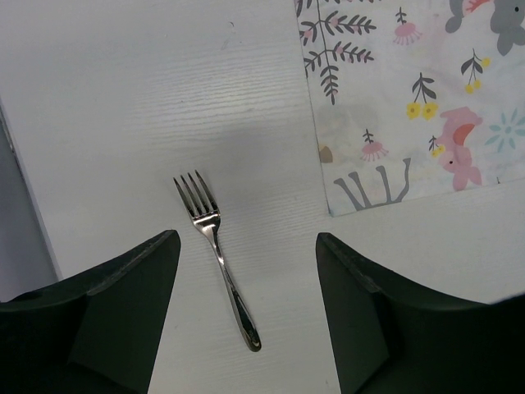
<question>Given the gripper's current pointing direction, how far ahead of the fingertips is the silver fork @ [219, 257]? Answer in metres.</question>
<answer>About 0.07m, forward only.</answer>
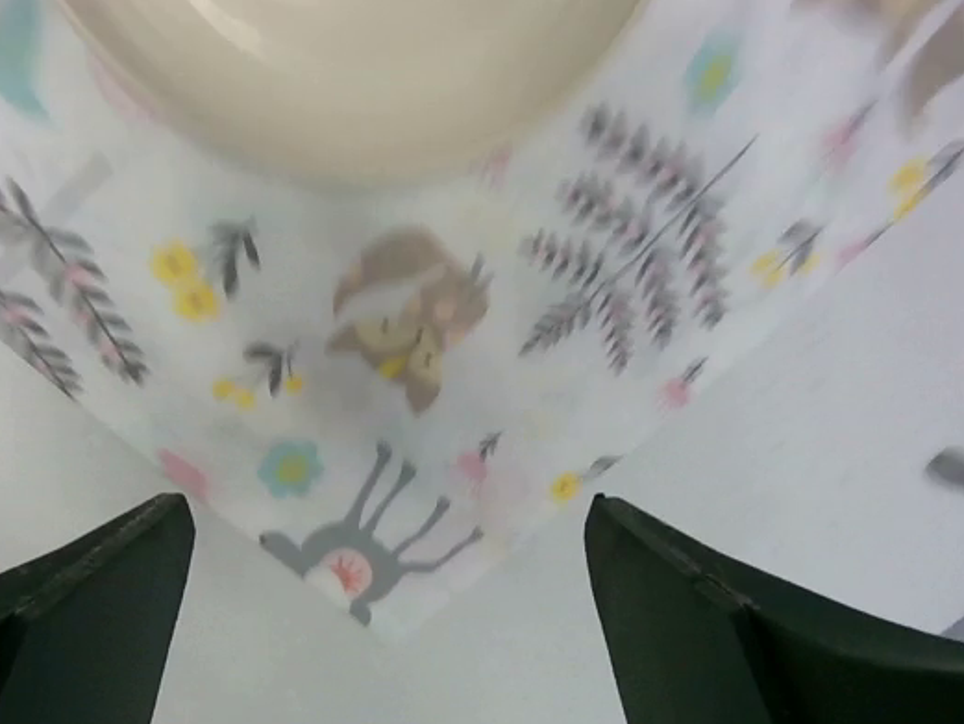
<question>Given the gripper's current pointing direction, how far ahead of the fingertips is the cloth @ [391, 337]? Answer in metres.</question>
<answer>About 0.12m, forward only.</answer>
